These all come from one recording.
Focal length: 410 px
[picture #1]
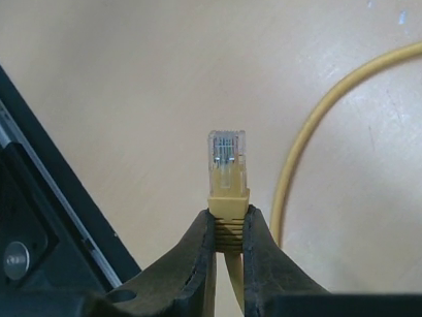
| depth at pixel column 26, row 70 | 37.0 centimeters. |
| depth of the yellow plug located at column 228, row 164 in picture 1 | 13.3 centimeters. |
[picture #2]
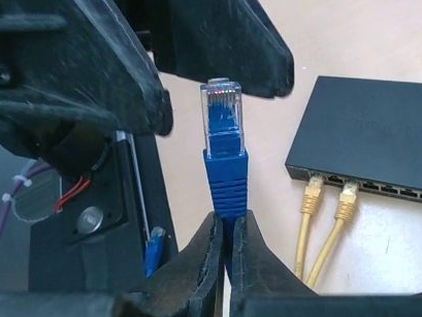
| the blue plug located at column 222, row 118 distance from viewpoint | 11.5 centimeters. |
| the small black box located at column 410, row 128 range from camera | 31.1 centimeters. |
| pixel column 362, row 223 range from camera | 31.0 centimeters. |
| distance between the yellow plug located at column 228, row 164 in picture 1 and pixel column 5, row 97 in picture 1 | 31.4 centimeters. |
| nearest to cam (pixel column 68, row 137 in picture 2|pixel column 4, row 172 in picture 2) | Pixel column 68, row 137 in picture 2. |
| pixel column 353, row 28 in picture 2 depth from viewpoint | 42.3 centimeters. |
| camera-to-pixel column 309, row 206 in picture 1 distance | 22.7 centimeters. |
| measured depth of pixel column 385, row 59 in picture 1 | 21.3 centimeters. |
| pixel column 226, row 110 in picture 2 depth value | 11.4 centimeters. |
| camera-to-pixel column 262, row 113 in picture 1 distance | 24.9 centimeters. |
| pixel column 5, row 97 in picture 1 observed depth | 37.9 centimeters. |
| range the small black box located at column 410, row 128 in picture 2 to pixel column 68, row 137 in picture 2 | 30.9 centimeters. |
